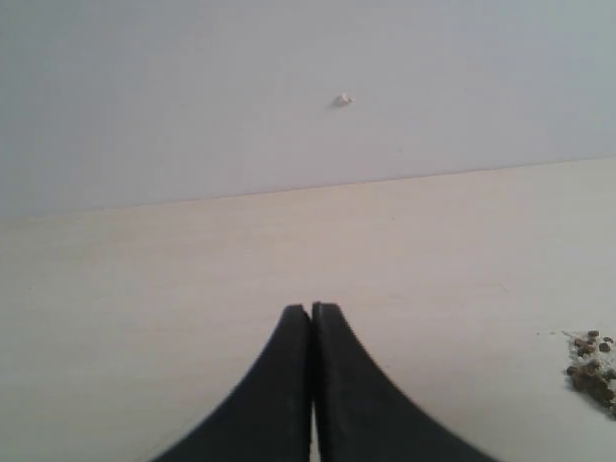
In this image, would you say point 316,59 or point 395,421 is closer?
point 395,421

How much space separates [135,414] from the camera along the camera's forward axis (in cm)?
37.8

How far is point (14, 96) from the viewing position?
2.002ft

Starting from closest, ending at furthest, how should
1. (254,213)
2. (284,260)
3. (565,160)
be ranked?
(284,260), (254,213), (565,160)

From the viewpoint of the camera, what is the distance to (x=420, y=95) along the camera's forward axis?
66.9 centimetres

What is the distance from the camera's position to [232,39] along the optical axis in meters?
0.60

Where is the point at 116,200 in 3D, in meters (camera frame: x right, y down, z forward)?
(-0.273, -0.044, 0.701)

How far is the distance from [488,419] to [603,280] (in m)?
0.22

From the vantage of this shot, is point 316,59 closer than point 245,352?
No

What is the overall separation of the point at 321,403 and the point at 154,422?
1.057ft

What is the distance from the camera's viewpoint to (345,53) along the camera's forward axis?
62.7 centimetres

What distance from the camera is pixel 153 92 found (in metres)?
0.63

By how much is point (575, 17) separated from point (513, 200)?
9.82 inches

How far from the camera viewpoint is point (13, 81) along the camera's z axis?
60.1 centimetres

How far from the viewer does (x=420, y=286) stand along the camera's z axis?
1.623 feet

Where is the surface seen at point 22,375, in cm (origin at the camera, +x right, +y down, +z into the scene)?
(-24.0, 12.1, 42.2)

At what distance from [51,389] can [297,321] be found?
380 mm

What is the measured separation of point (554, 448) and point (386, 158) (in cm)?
45.8

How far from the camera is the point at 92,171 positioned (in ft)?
2.21

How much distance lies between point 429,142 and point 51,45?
1.665 ft

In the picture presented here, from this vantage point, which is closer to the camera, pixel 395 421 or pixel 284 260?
pixel 395 421

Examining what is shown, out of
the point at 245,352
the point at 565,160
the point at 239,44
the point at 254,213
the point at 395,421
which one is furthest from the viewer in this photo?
the point at 565,160

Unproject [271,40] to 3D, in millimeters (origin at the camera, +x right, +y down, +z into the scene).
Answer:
(-46, -239, 608)
